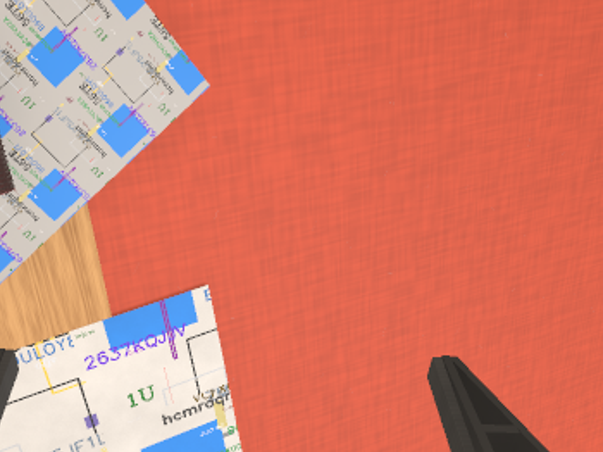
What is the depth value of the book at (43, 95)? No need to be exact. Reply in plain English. Estimated at 0.41 m.
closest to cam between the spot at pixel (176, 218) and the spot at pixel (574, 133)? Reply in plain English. It's the spot at pixel (176, 218).
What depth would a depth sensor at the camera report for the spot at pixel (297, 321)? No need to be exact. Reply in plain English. The camera is 0.61 m from the spot at pixel (297, 321).
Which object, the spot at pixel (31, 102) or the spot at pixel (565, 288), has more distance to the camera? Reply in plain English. I'd go with the spot at pixel (565, 288).
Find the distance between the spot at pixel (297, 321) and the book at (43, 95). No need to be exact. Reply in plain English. Roughly 0.31 m.
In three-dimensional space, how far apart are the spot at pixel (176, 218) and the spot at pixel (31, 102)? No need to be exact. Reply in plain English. Roughly 0.15 m in a straight line.
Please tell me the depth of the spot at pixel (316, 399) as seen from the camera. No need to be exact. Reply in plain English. I'd estimate 0.65 m.
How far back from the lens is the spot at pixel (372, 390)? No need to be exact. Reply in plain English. Its depth is about 0.68 m.
